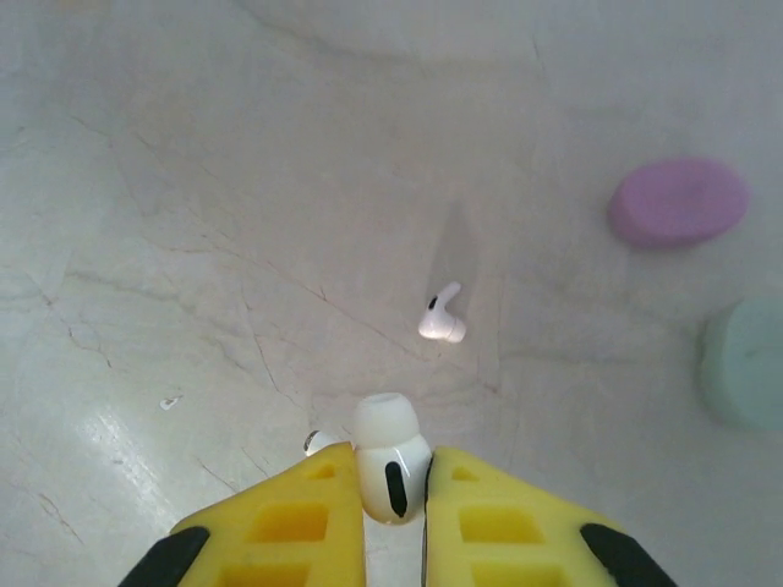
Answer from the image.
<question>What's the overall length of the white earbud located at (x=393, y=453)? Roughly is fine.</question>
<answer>2 centimeters</answer>
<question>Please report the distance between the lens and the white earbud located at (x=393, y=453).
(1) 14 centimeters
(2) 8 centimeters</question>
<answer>2</answer>
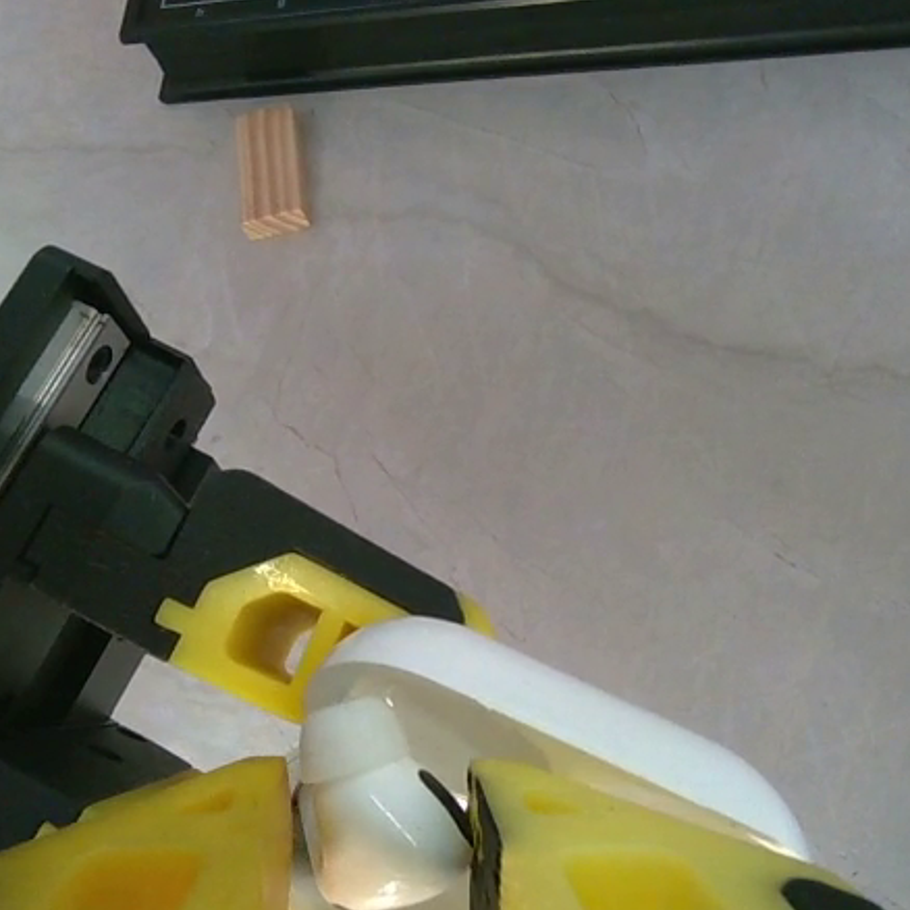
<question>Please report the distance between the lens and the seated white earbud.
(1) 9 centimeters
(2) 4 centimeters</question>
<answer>1</answer>
